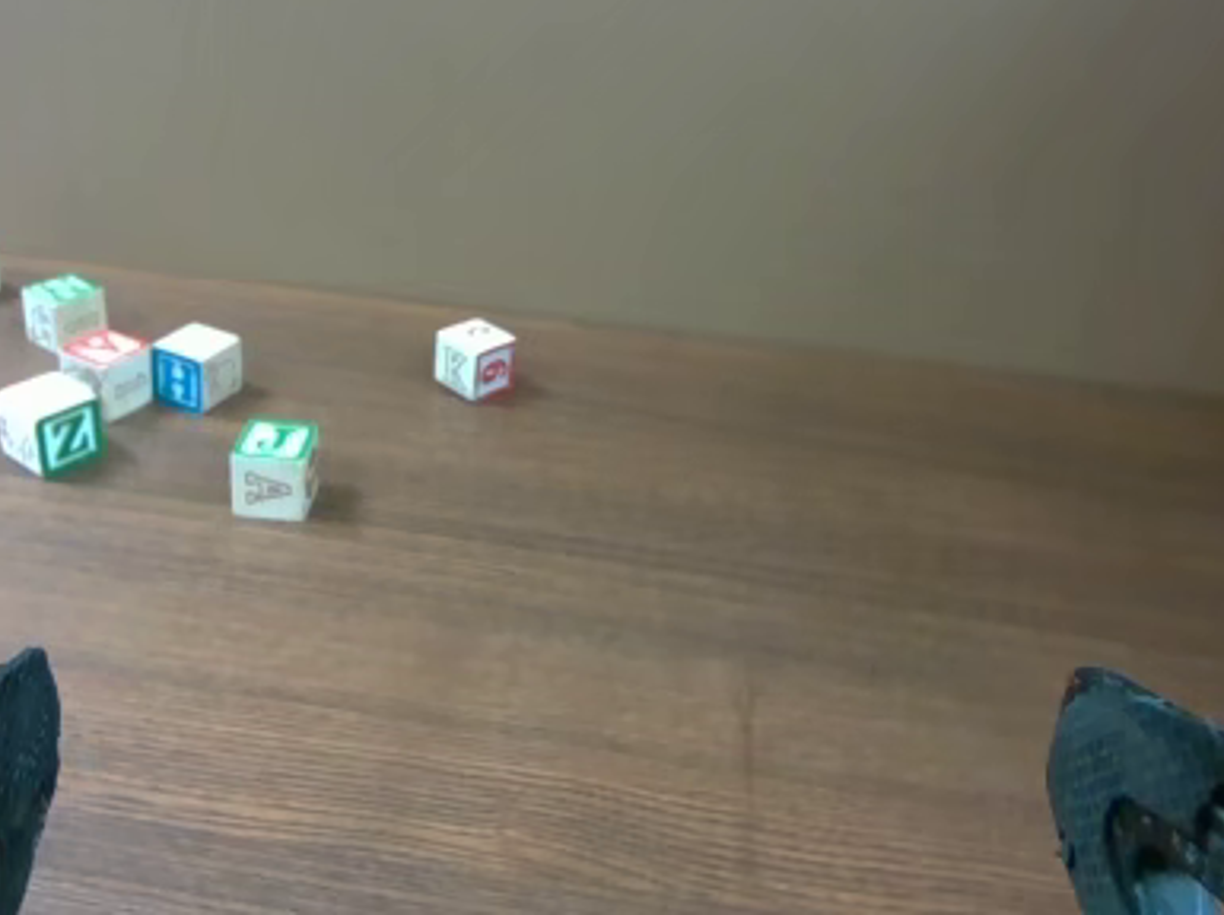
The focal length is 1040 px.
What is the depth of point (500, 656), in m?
0.368
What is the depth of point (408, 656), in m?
0.364
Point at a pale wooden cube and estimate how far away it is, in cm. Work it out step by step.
Position in the image: (46, 408)
Edges: (40, 377), (59, 474)
Size in pixels = sqrt((59 - 40)**2 + (474 - 377)**2) = 99 px
Real size ~ 4.2 cm
Distance from the camera = focal length * real size / size in pixels = 1040 * 4.2 / 99 = 44.1 cm
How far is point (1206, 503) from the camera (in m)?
0.520
